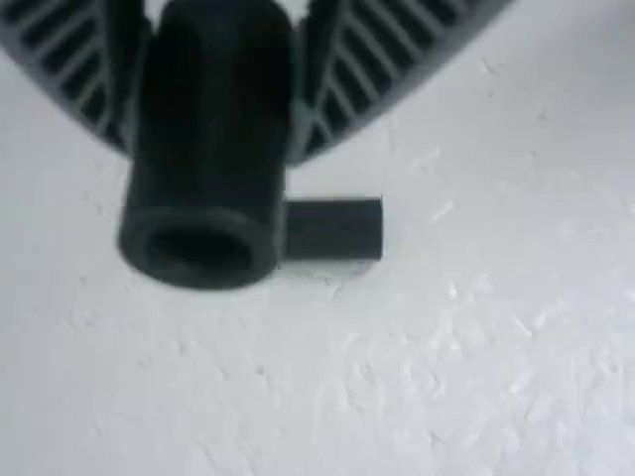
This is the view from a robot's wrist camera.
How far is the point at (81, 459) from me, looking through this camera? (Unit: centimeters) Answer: roughly 27.8 centimeters
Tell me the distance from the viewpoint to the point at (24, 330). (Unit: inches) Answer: roughly 10.4 inches
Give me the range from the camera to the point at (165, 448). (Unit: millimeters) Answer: roughly 281 millimeters
